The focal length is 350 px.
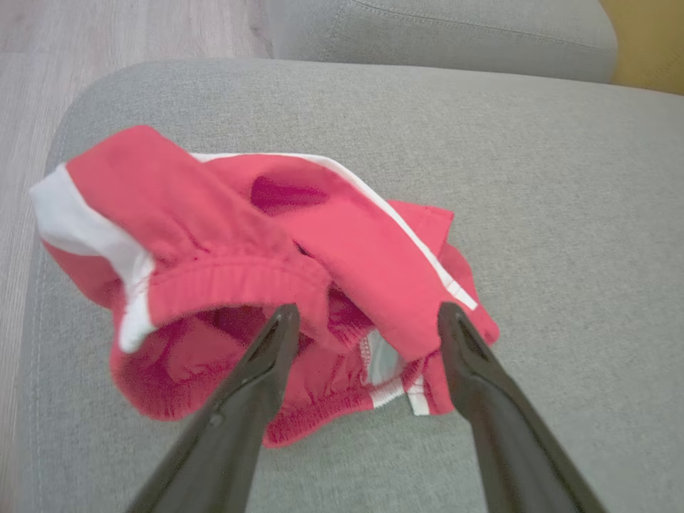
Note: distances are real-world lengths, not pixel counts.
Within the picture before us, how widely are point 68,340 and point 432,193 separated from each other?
28.9cm

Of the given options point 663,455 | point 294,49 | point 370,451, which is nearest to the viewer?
point 370,451

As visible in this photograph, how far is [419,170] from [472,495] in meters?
0.26

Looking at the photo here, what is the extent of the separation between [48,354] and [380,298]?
0.671 ft

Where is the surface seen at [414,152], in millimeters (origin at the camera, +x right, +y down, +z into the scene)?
(71, -102, 343)

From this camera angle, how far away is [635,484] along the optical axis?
0.801ft

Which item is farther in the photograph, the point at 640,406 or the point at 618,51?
the point at 618,51

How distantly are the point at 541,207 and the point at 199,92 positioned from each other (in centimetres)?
34.3

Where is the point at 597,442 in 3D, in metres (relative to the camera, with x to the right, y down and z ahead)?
(0.192, 0.140, 0.253)

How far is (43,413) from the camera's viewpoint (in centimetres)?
20.9

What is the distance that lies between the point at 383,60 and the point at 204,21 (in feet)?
2.17

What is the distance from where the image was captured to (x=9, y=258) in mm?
565

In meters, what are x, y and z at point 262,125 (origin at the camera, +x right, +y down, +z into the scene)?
(-0.071, -0.118, 0.324)

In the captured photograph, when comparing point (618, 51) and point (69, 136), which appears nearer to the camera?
point (69, 136)

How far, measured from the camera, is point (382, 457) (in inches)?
8.44

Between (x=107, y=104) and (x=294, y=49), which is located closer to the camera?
(x=107, y=104)

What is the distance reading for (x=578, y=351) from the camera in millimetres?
282

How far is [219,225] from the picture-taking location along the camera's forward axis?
153mm

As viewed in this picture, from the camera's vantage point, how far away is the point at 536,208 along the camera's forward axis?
34.4 cm

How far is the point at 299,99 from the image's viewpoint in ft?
1.13

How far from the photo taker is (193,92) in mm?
326

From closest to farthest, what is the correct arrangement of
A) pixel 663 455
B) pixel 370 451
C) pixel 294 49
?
pixel 370 451, pixel 663 455, pixel 294 49
